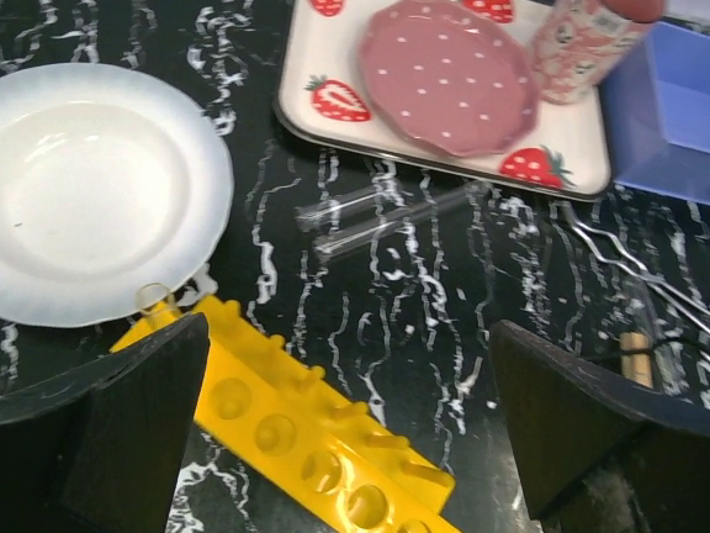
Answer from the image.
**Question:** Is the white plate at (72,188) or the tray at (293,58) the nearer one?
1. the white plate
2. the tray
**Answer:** 1

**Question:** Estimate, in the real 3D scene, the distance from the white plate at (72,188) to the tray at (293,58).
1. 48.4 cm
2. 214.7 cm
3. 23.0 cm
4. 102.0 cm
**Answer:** 3

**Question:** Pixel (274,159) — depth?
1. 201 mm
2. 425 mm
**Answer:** 2

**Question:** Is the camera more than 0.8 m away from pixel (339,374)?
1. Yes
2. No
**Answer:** 2

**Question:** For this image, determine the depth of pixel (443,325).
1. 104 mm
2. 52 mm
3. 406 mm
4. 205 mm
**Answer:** 3

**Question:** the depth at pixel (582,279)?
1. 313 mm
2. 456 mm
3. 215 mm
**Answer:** 2

